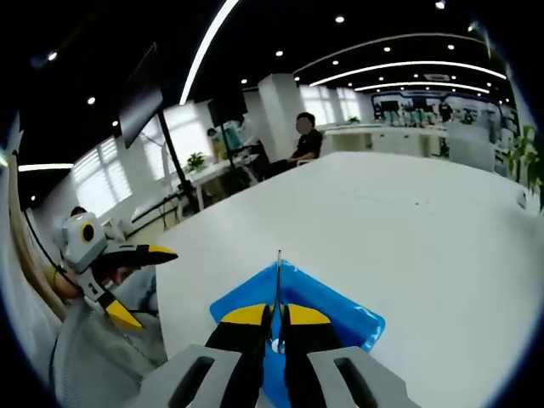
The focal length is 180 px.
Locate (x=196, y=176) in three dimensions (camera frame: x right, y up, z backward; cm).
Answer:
(-98.6, 51.9, -210.0)

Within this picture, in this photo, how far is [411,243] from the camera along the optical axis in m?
0.252

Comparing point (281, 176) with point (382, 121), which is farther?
point (382, 121)

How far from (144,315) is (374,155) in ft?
3.634

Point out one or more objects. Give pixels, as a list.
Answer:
- tweezers (279, 280)

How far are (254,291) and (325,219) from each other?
0.825ft

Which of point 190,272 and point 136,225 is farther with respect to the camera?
point 136,225

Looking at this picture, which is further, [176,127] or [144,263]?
[176,127]

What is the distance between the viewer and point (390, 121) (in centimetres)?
364.4

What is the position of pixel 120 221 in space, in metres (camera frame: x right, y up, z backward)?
(-3.640, -0.100, -3.096)

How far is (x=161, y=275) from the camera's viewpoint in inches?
14.47

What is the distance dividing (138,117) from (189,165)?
2359mm

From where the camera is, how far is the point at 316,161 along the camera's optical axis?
96.7cm

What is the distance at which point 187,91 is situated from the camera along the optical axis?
2.597 metres

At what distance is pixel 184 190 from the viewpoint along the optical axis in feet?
2.736

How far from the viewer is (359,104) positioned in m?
5.195

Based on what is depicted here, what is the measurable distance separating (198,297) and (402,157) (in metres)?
1.000

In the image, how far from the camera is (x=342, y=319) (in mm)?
167
